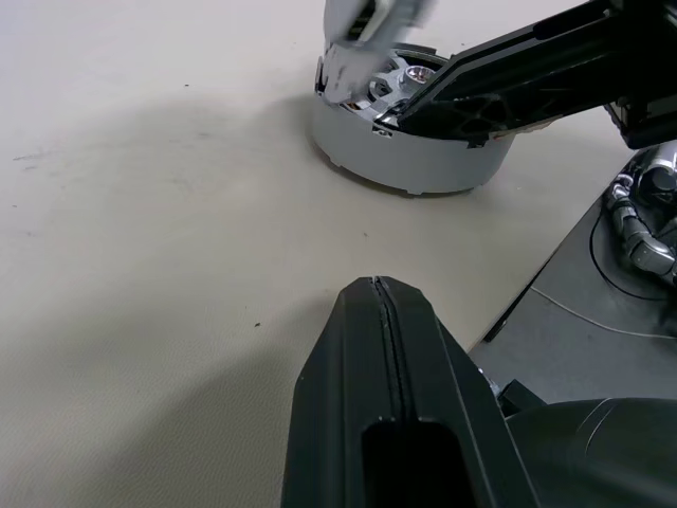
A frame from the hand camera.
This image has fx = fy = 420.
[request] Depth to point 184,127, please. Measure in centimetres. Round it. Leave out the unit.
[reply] 19
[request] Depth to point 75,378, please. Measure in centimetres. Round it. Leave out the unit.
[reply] 11
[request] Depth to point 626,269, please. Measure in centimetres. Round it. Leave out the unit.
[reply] 111
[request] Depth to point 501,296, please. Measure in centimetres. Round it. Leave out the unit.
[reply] 15
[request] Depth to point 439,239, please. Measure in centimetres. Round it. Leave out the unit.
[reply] 17
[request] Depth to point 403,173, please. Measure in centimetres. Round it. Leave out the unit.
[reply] 18
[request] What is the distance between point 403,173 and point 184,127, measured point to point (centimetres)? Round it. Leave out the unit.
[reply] 10
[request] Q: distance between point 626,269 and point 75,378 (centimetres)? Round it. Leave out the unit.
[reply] 131
